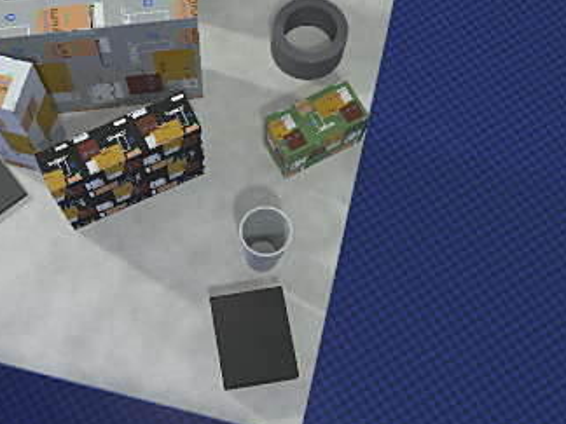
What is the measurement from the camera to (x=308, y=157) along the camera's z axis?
3.313ft

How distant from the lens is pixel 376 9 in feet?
3.753

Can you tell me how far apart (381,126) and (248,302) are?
103.9 centimetres

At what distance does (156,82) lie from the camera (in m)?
1.013

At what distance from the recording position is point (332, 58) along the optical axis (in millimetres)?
1061

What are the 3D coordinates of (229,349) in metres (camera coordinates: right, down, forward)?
(-0.067, 0.175, 0.908)

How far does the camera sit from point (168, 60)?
0.965 meters

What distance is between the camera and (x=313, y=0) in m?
1.085

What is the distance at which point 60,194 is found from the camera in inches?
34.38

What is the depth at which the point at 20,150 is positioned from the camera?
37.59 inches

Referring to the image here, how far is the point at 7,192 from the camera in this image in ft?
3.258

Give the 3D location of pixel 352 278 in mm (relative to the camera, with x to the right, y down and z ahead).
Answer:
(163, 158, 1731)

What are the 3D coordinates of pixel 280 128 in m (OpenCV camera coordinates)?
(-0.004, -0.111, 0.981)
